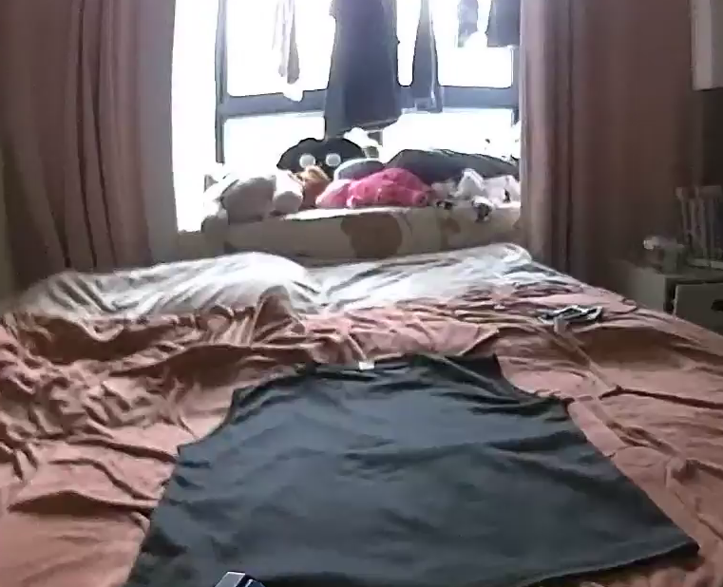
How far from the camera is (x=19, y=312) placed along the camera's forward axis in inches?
47.61

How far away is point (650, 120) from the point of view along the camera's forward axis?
190.6 cm

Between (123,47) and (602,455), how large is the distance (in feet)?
6.04

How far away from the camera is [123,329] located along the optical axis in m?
1.16

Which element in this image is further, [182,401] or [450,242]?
[450,242]

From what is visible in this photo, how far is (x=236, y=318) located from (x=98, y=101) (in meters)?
1.03

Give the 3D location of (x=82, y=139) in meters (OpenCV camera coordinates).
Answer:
(-0.920, -0.522, 1.696)

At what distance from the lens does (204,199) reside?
77.81 inches

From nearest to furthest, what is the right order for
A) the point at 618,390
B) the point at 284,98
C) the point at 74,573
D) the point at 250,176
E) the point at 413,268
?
the point at 74,573 < the point at 618,390 < the point at 413,268 < the point at 250,176 < the point at 284,98

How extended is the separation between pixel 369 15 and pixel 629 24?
100.1 centimetres

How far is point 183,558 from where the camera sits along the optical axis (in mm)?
466

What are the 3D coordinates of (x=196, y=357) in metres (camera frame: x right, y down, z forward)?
(-0.288, 0.099, 0.978)

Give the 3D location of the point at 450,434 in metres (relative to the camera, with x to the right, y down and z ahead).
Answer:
(0.105, 0.168, 0.674)

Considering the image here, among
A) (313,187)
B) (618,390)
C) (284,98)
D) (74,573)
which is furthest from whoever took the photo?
(284,98)

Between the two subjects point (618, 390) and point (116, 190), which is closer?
point (618, 390)

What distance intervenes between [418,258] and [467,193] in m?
0.40

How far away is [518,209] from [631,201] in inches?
16.43

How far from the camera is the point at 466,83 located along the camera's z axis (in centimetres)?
257.4

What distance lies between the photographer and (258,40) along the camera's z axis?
2.56 metres

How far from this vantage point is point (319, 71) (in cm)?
238.9

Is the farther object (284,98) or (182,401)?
(284,98)

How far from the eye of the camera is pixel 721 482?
1.605 ft

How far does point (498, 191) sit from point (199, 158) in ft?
3.91
